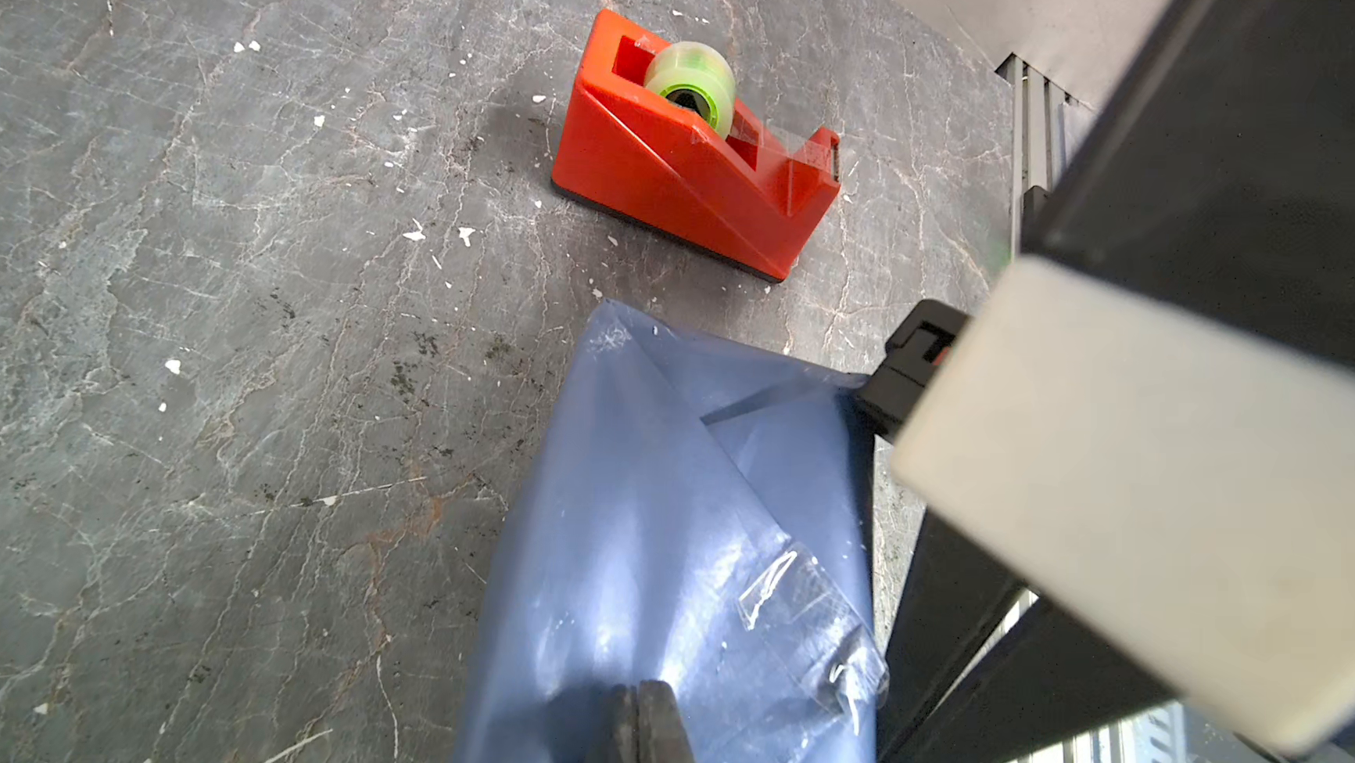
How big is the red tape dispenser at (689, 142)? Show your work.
Actual size ≈ 14.3 cm
Edges: (572, 93), (832, 203)
Size in the image = sqrt((832 - 572)^2 + (203 - 93)^2) = 282 px
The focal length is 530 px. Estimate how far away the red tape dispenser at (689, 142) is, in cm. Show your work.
Distance = focal length * actual size / size in the image = 530 * 14.3 / 282 = 26.9 cm
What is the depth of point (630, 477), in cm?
10.3
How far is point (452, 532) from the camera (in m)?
0.216
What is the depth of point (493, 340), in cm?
25.2
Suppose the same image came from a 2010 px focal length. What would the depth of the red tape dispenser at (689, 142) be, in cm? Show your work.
Distance = focal length * actual size / size in the image = 2010 * 14.3 / 282 = 101.9 cm
